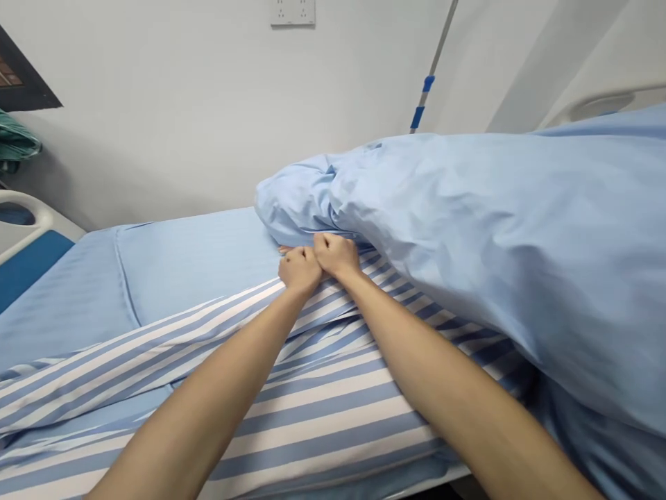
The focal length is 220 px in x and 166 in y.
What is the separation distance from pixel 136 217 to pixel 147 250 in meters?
0.900

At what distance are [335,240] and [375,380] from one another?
0.238m

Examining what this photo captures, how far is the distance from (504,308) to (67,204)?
71.22 inches

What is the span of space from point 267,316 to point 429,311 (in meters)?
0.235

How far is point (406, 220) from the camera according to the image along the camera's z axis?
0.267m

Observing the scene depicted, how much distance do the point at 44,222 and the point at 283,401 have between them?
3.138 feet

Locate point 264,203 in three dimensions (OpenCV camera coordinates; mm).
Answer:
(-164, -149, 494)

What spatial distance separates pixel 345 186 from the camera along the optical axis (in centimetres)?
35.4

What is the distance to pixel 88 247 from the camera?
57.9 cm

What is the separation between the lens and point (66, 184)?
882mm

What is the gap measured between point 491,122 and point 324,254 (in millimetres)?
1153

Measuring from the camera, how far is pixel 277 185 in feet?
1.558

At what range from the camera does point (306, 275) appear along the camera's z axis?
0.321 meters

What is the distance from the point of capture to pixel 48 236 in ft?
1.740

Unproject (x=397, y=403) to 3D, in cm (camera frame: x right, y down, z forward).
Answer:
(6.3, 20.8, 23.8)

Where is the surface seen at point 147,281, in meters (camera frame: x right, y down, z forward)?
(-0.483, 0.109, 0.483)

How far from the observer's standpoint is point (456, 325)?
319mm

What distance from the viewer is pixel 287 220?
477mm
